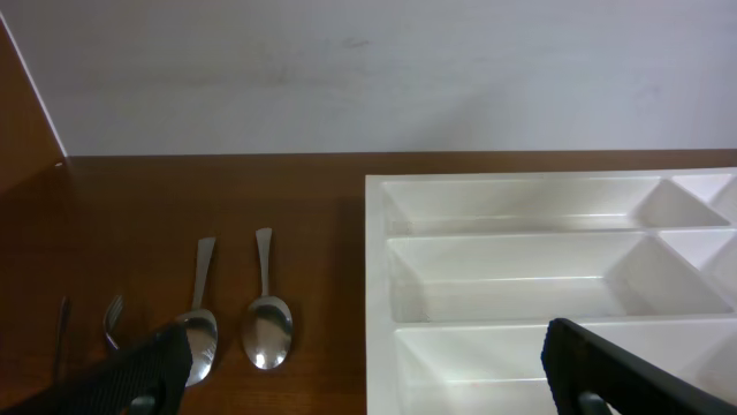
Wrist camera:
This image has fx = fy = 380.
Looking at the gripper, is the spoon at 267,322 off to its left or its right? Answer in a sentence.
The side of the gripper that the spoon at 267,322 is on is the left.
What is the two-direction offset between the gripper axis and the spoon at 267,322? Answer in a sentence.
The in-plane displacement from the gripper axis to the spoon at 267,322 amounts to 8.2 centimetres to the left and 14.2 centimetres down.
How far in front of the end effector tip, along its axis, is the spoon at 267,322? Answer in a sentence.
Only counting the approach direction, the spoon at 267,322 is forward of the fingertip plane by 15.8 centimetres.
